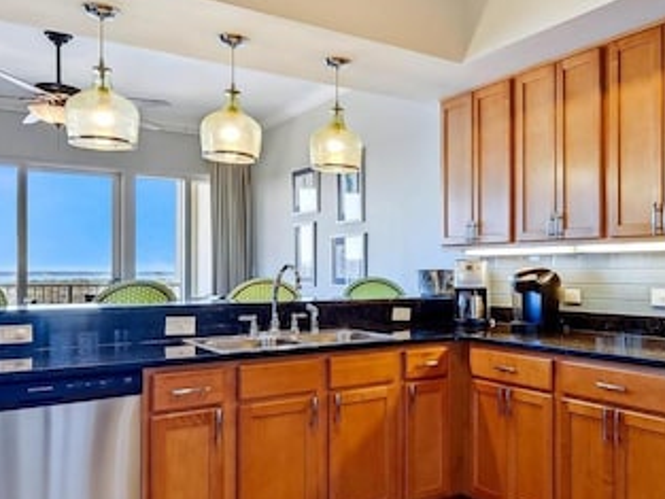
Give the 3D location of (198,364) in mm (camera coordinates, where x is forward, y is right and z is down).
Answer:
(2703, -495, 450)

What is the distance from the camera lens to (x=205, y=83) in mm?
6424

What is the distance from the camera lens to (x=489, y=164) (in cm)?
357

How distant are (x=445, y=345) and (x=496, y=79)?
1498 mm

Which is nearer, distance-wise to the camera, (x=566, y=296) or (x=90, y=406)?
(x=90, y=406)

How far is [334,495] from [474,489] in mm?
722

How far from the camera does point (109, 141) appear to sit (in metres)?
3.10

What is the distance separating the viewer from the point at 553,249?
3339mm

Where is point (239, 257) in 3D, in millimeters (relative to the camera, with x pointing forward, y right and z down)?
(8156, -1036, 107)

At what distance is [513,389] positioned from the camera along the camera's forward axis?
290 cm

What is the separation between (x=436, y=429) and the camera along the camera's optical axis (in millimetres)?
3209

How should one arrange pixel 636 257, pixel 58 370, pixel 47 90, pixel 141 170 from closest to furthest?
pixel 58 370 < pixel 636 257 < pixel 47 90 < pixel 141 170

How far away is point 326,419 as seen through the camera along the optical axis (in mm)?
2959

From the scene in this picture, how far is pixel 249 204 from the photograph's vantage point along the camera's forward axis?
819cm

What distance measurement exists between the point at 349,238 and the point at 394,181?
89 centimetres

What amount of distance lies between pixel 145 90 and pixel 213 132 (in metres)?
3.97

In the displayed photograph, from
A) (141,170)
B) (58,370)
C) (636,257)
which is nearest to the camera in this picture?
(58,370)

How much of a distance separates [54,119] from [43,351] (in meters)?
2.28

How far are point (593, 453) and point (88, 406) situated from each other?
74.9 inches

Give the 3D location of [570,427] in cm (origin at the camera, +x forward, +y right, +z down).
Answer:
(258, 100, 75)

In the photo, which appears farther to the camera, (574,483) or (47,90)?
(47,90)

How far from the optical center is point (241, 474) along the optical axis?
2782 mm
